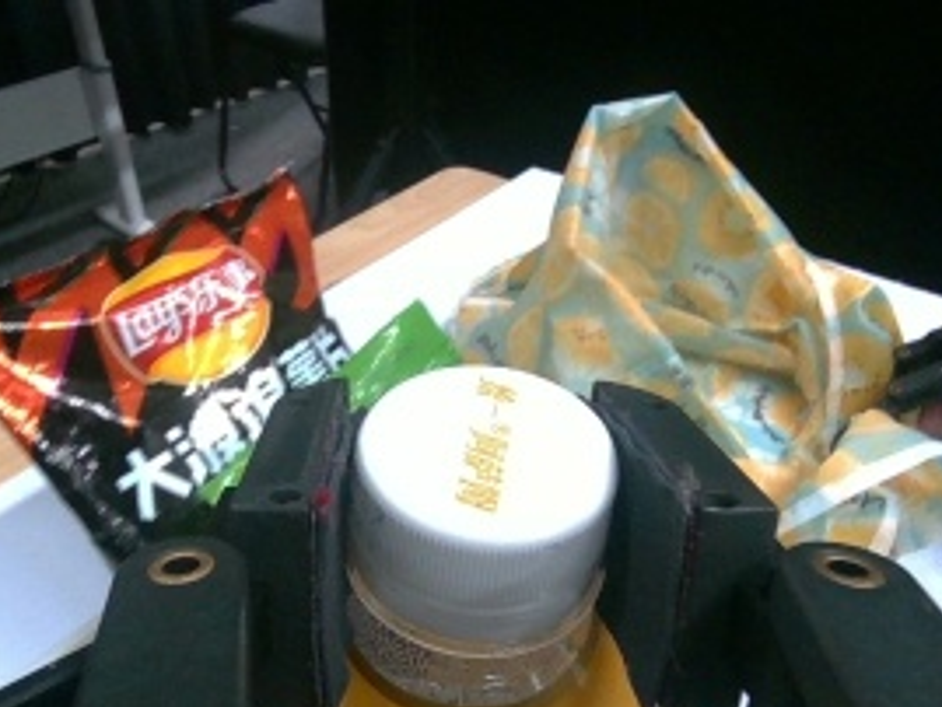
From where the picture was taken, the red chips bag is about 256 millimetres away.
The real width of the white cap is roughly 28 millimetres.
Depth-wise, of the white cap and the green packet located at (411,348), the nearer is the white cap.
